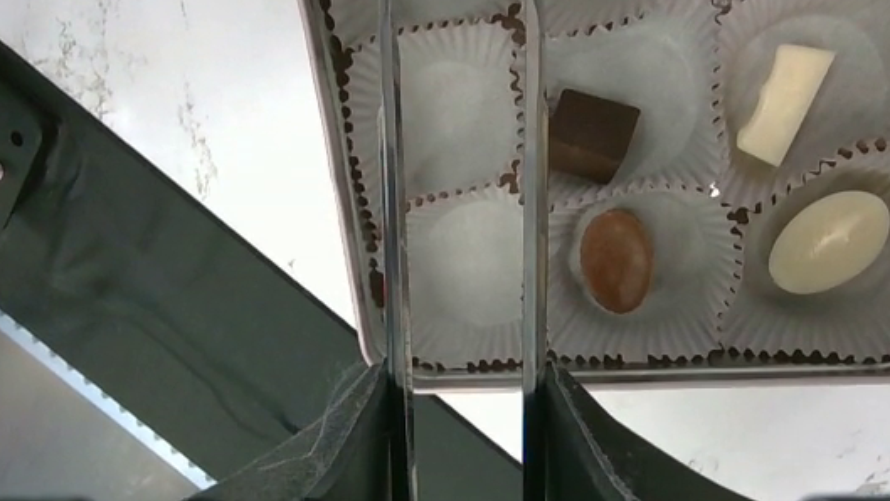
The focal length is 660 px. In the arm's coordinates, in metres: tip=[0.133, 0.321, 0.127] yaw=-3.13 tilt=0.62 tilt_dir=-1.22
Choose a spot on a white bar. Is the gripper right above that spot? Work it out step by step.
White bar: at (786, 105)
Going straight down, the gripper lands at: (528, 275)
Gap right in the image ~ 0.078 m
Gap up in the image ~ 0.059 m
Image right, in the arm's axes = (cos(yaw), sin(yaw)) = (cos(-3.13), sin(-3.13)) = (-1.000, -0.012)
Image up, in the arm's axes = (-sin(yaw), cos(yaw)) = (0.012, -1.000)
Move = gap right * image right + gap up * image up = 0.078 * (-1.000, -0.012) + 0.059 * (0.012, -1.000) = (-0.077, -0.060) m
Target = tip + move = (0.133, 0.321) + (-0.077, -0.060) = (0.056, 0.261) m
Length of the move = sqrt((-0.077)**2 + (-0.060)**2) = 0.098 m
Lined up (within 0.02 m)? 0.098 >= 0.02, so no
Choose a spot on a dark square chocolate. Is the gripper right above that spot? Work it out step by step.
Dark square chocolate: at (591, 133)
Going straight down, the gripper lands at: (528, 275)
Gap right in the image ~ 0.020 m
Gap up in the image ~ 0.050 m
Image right, in the arm's axes = (cos(yaw), sin(yaw)) = (cos(-3.13), sin(-3.13)) = (-1.000, -0.012)
Image up, in the arm's axes = (-sin(yaw), cos(yaw)) = (0.012, -1.000)
Move = gap right * image right + gap up * image up = 0.020 * (-1.000, -0.012) + 0.050 * (0.012, -1.000) = (-0.019, -0.050) m
Target = tip + move = (0.133, 0.321) + (-0.019, -0.050) = (0.114, 0.271) m
Length of the move = sqrt((-0.019)**2 + (-0.050)**2) = 0.053 m
Lined up (within 0.02 m)? 0.053 >= 0.02, so no
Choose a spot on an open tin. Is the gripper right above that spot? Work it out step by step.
Open tin: at (665, 375)
Going straight down, the gripper lands at: (528, 275)
Gap right in the image ~ 0.048 m
Gap up in the image ~ -0.027 m
Image right, in the arm's axes = (cos(yaw), sin(yaw)) = (cos(-3.13), sin(-3.13)) = (-1.000, -0.012)
Image up, in the arm's axes = (-sin(yaw), cos(yaw)) = (0.012, -1.000)
Move = gap right * image right + gap up * image up = 0.048 * (-1.000, -0.012) + (-0.027) * (0.012, -1.000) = (-0.048, 0.026) m
Target = tip + move = (0.133, 0.321) + (-0.048, 0.026) = (0.085, 0.347) m
Length of the move = sqrt((-0.048)**2 + 0.026**2) = 0.055 m
Lined up (within 0.02 m)? 0.055 >= 0.02, so no
